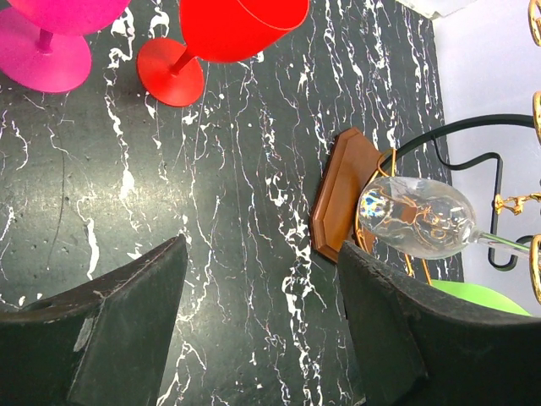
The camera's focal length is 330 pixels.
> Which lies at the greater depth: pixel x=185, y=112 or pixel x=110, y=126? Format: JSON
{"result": "pixel x=185, y=112"}
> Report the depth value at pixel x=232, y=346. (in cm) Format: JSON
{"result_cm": 37.4}
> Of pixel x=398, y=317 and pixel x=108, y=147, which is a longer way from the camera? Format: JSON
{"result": "pixel x=108, y=147"}
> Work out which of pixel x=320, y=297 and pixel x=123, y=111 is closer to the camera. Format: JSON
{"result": "pixel x=123, y=111"}
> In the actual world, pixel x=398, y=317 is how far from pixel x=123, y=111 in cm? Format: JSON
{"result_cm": 31.8}
